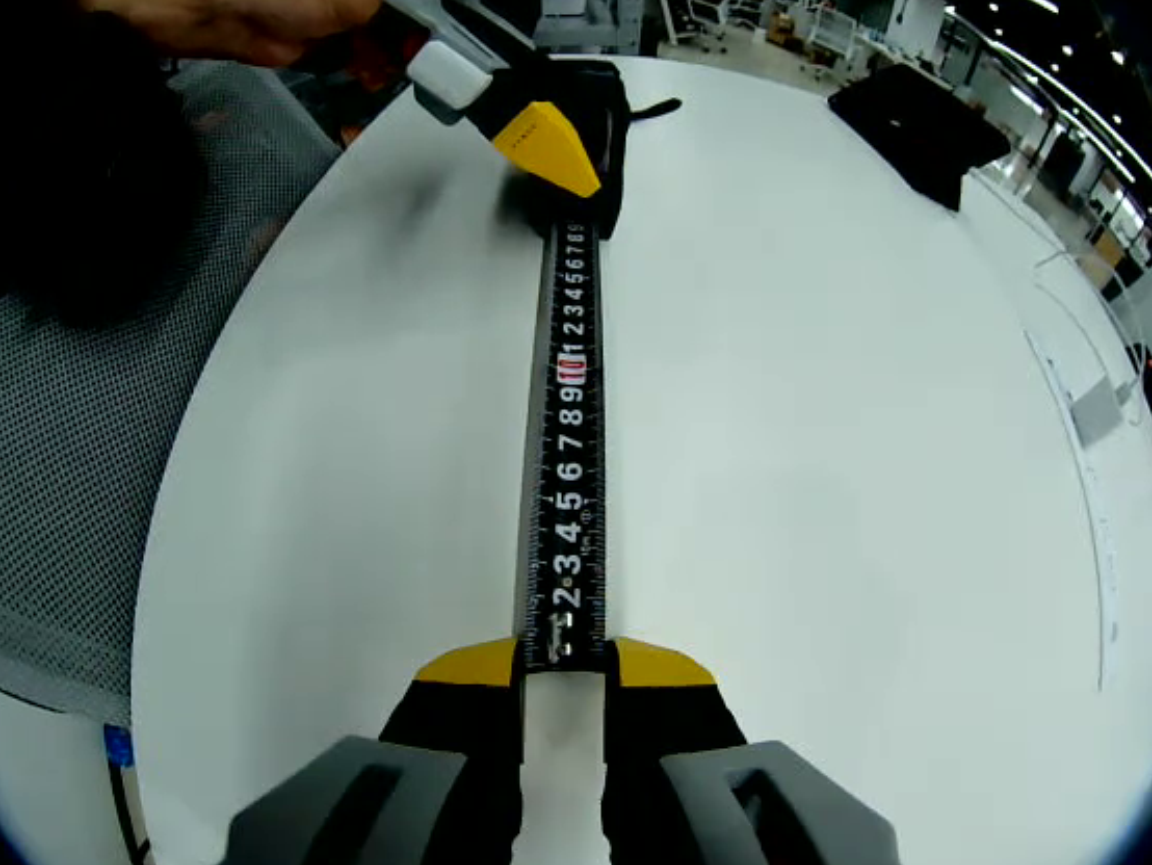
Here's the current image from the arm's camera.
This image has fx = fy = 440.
How broad is the black tape measure @ 568,527?
about 2.0 centimetres
